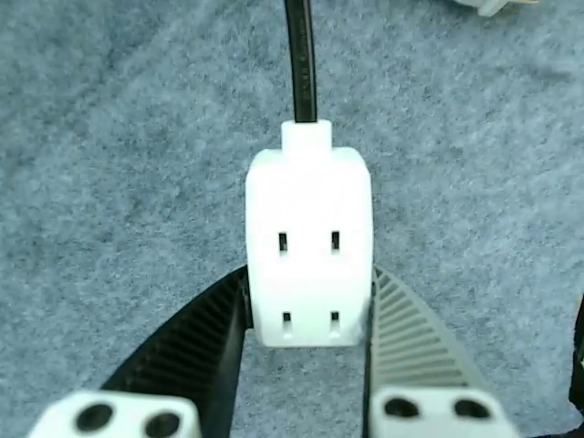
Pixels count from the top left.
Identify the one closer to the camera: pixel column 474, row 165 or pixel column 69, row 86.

pixel column 69, row 86

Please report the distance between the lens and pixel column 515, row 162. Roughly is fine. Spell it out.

seventeen centimetres

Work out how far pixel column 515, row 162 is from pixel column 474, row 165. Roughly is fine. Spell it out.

two centimetres

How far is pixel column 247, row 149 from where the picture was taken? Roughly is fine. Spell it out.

fifteen centimetres

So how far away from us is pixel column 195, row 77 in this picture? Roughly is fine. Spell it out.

fourteen centimetres

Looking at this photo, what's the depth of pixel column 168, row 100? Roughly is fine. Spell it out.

fourteen centimetres

